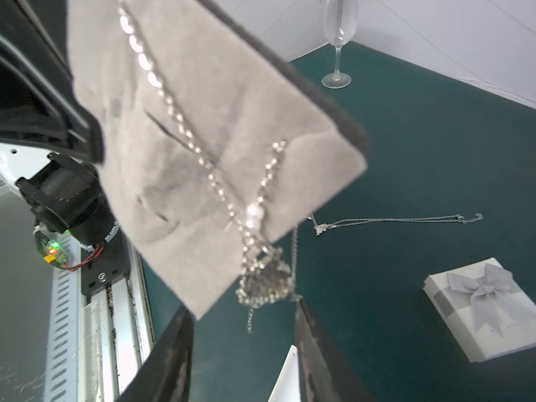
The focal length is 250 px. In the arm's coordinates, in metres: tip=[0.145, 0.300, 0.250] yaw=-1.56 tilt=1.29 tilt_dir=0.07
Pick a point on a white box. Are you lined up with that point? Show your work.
White box: at (484, 345)
Going straight down, the gripper lands: below the image
Error right in the image ≈ 0.192 m
Error up in the image ≈ 0.036 m
Image right, in the arm's axes = (cos(yaw), sin(yaw)) = (cos(-1.56), sin(-1.56)) = (0.011, -1.000)
Image up, in the arm's axes = (-sin(yaw), cos(yaw)) = (1.000, 0.011)
Move = error right * image right + error up * image up = 0.192 * (0.011, -1.000) + 0.036 * (1.000, 0.011) = (0.038, -0.192) m
Goal = tip + move = (0.145, 0.300) + (0.038, -0.192) = (0.183, 0.108) m
Distance to move = sqrt(0.038^2 + (-0.192)^2) = 0.196 m
Lined up (within 0.02 m)? 0.196 >= 0.02, so no
